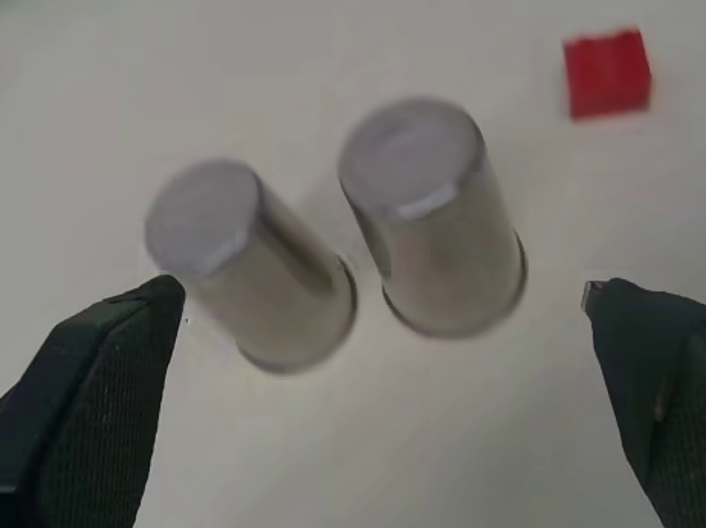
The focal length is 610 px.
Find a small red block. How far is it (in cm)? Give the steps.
Position in the image: (610, 77)
Edge pixels: (567, 79), (648, 68)
Span in the image = sqrt((648 - 567)^2 + (79 - 68)^2) = 82 px
Physical span: about 3.0 cm
Depth = focal length * physical span / span in the image = 610 * 3.0 / 82 = 22.3 cm
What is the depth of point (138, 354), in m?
0.082
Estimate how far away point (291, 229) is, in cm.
19.8
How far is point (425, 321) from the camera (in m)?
0.221
